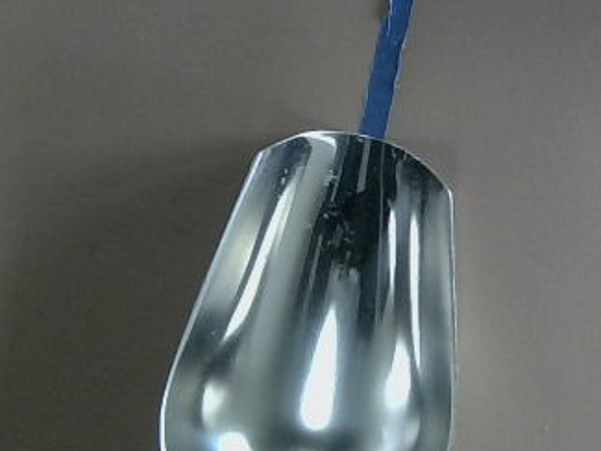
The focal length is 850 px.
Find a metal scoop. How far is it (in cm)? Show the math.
Pixel: (309, 398)
Opposite edges: (167, 384), (453, 384)
Size in pixels = 453 − 167 = 286 px
Physical size ≈ 9.8 cm
Distance from the camera = focal length × physical size / size in pixels = 850 × 9.8 / 286 = 29.1 cm
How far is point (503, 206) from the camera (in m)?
0.327
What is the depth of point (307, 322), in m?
0.298
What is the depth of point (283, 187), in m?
0.303
